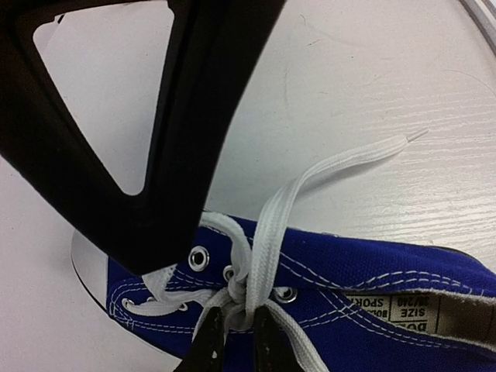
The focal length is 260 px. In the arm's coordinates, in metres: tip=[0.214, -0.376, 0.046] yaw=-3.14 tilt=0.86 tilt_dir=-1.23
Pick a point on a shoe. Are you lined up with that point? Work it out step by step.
Shoe: at (373, 271)
Where the gripper would land if lowered straight down: (242, 314)
Error right in the image ≈ 0.048 m
Error up in the image ≈ 0.015 m
Image right, in the arm's axes = (cos(yaw), sin(yaw)) = (cos(-3.14), sin(-3.14)) = (-1.000, -0.002)
Image up, in the arm's axes = (-sin(yaw), cos(yaw)) = (0.002, -1.000)
Move = error right × image right + error up × image up = 0.048 × (-1.000, -0.002) + 0.015 × (0.002, -1.000) = (-0.048, -0.015) m
Target = tip + move = (0.214, -0.376) + (-0.048, -0.015) = (0.166, -0.391) m
Length of the move = √((-0.048)² + (-0.015)²) = 0.050 m
Lined up (within 0.02 m)? 0.050 ≥ 0.02, so no
